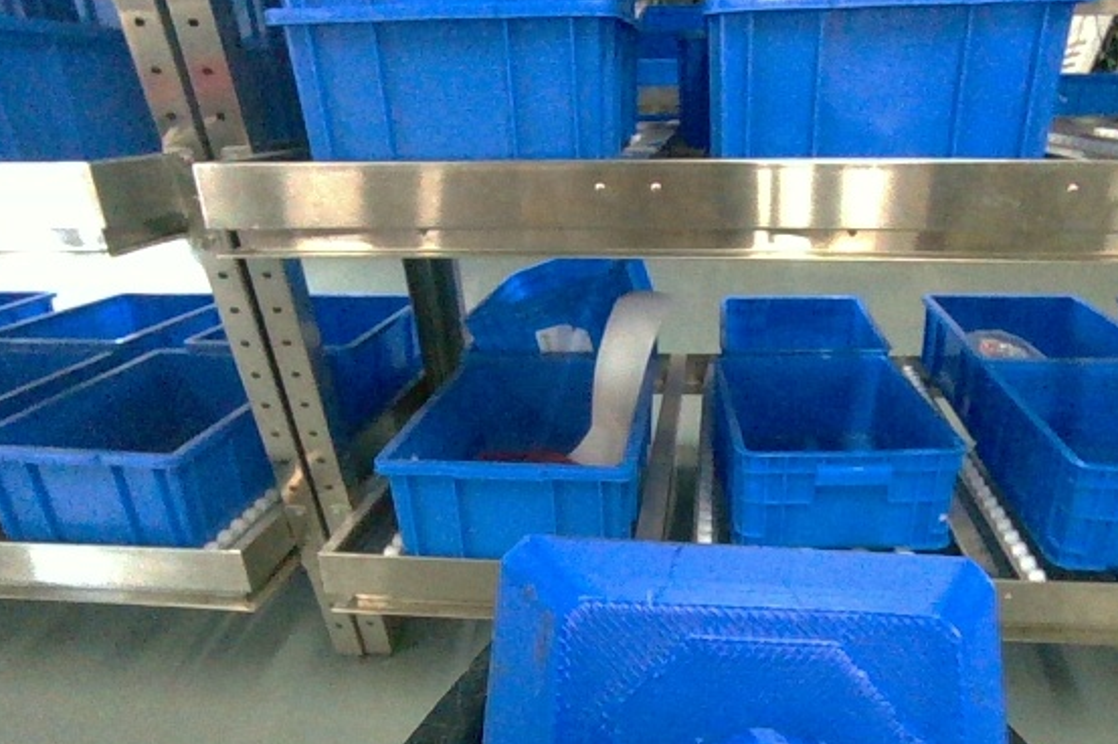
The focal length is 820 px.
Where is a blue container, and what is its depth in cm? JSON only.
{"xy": [753, 738], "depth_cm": 6.5}
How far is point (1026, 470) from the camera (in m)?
1.261
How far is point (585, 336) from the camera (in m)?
1.564
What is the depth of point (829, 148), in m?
0.819
